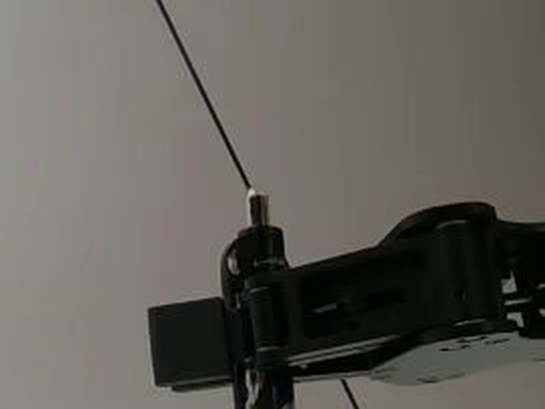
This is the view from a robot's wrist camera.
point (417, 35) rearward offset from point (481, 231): 21.7 in
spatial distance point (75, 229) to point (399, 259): 15.3 in
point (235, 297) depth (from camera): 6.7 in
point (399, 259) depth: 5.9 in
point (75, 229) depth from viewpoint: 20.0 in
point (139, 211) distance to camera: 21.0 in
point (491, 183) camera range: 28.1 in
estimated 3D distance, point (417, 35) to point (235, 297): 22.3 in
